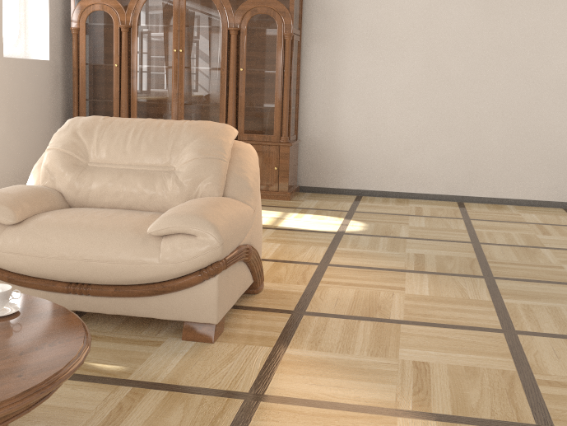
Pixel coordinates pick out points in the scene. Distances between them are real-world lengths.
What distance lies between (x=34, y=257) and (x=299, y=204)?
380 centimetres

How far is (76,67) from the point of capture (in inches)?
283

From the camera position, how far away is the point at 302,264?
454cm

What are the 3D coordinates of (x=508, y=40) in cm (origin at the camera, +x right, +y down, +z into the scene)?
(217, -166, 697)

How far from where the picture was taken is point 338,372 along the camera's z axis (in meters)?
2.87

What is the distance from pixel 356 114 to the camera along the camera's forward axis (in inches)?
289

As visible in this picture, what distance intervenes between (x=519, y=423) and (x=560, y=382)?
45 centimetres

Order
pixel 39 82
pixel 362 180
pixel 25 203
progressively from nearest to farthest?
pixel 25 203 → pixel 39 82 → pixel 362 180

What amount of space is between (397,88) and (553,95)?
4.87 ft

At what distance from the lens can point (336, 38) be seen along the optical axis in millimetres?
7253

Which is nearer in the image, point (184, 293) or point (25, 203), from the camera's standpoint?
point (184, 293)

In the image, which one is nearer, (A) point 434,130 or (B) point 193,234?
(B) point 193,234

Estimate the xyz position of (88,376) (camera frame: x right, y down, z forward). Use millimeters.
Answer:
(-731, 610, 2761)

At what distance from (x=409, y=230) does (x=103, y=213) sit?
9.77 ft

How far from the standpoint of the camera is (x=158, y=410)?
8.19 feet

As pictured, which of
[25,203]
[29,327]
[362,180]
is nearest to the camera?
[29,327]

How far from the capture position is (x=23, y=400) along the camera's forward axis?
5.48ft

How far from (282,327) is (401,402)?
34.4 inches

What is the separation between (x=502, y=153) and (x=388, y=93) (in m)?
1.26

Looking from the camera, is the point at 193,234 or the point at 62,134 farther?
the point at 62,134

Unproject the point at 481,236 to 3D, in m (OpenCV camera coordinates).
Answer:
(1.52, 0.18, 5.63)

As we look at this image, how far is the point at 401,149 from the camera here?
24.0 ft

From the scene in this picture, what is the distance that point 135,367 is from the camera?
2853 millimetres
